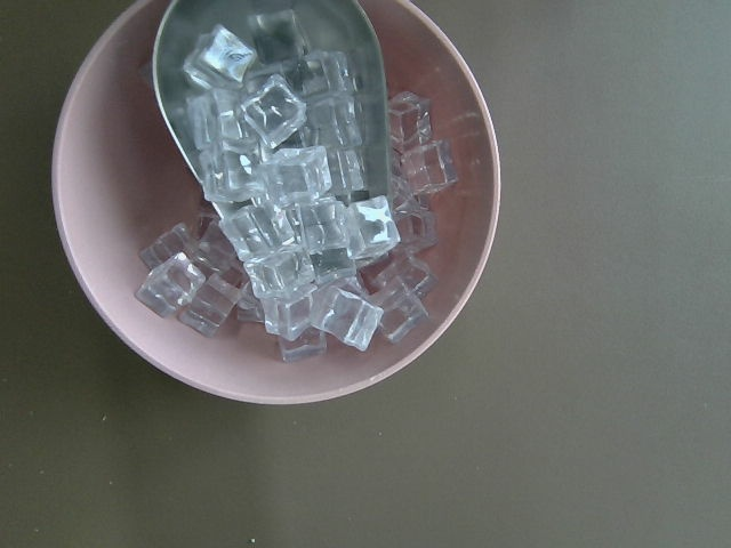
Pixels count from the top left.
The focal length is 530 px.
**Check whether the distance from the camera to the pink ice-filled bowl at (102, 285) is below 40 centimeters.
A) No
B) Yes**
B)

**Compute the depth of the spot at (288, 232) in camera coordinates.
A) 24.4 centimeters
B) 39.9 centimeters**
A)

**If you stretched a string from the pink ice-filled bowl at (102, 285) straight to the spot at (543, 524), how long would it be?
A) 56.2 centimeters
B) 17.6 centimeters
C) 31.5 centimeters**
C)

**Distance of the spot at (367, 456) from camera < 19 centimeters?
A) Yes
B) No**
B)

